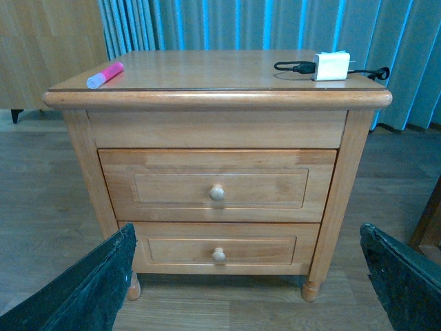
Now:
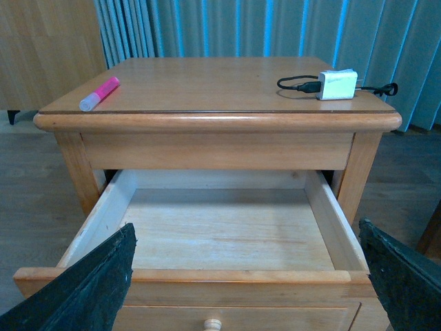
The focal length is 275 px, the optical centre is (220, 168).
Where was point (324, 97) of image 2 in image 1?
[318, 78]
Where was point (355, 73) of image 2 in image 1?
[348, 54]
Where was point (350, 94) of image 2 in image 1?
[343, 76]
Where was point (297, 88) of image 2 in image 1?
[292, 69]
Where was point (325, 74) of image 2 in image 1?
[319, 55]
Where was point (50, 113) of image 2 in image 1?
[59, 91]
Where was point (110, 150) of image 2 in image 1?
[115, 128]
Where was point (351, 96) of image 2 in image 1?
[345, 78]
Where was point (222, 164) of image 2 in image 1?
[222, 142]
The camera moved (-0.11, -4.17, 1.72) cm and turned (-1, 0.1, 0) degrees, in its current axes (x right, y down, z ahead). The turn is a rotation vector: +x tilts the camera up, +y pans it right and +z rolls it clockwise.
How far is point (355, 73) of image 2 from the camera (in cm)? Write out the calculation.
Same point in image 1: (348, 54)
Lens distortion: small
Without the rotation = (348, 54) rotated by (1, -0.1, 0) degrees = (348, 48)
Disparity in y = 48 − 73 = -25 px
Pixels from centre = 48 − 168 = -120 px
Depth = (focal length × move down − pixels from centre × move ahead) / disparity = (275 × (-4.17) − (-120) × 1.72) / (-25) = (-1146.75 − (-206.4)) / (-25) = -940.35 / (-25) = 37.6 cm
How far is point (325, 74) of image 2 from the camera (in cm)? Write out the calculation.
Same point in image 1: (319, 55)
Lens distortion: small
Without the rotation = (319, 55) rotated by (1, -0.1, 0) degrees = (319, 49)
Disparity in y = 49 − 74 = -25 px
Pixels from centre = 49 − 168 = -119 px
Depth = (focal length × move down − pixels from centre × move ahead) / disparity = (275 × (-4.17) − (-119) × 1.72) / (-25) = (-1146.75 − (-204.68)) / (-25) = -942.07 / (-25) = 37.7 cm
